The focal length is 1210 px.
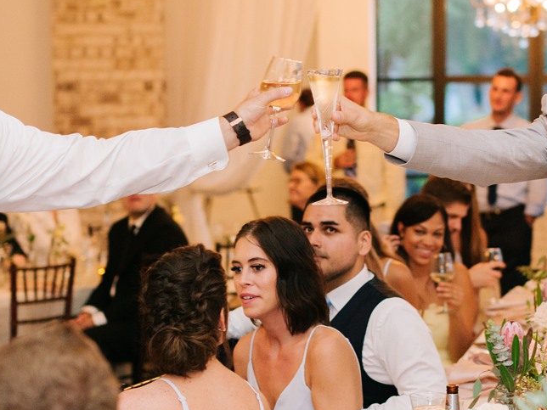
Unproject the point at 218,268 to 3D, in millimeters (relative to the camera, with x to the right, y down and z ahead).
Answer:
(-127, 149, 2860)

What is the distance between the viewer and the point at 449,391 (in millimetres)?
2619

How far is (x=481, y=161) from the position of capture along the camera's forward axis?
3.12 metres

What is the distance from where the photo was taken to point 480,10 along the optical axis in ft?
35.3

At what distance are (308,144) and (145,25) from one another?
5.71 feet

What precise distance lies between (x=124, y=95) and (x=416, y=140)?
5381mm

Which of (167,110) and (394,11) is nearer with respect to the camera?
(167,110)

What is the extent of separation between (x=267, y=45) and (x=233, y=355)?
486cm

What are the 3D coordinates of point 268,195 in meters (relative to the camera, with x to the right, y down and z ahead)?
(-0.04, -0.09, 11.14)

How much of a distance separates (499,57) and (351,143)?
323 cm

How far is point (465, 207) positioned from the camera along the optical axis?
568 centimetres

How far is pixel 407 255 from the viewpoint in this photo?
5195 millimetres

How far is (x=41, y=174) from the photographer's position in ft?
9.33

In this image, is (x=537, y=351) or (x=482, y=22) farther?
(x=482, y=22)

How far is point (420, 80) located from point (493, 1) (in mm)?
2482

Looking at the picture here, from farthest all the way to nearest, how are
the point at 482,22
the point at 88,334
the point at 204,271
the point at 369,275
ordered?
1. the point at 482,22
2. the point at 88,334
3. the point at 369,275
4. the point at 204,271

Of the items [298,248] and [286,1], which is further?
[286,1]

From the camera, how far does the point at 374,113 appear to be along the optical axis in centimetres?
291

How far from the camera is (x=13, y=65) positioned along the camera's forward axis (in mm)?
8396

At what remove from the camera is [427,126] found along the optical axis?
10.1 ft

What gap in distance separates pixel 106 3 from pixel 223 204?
241 centimetres

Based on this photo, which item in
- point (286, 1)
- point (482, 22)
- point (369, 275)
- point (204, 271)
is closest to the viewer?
point (204, 271)

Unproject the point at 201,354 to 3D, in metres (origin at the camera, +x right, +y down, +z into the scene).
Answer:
(-0.16, 0.33, 2.71)
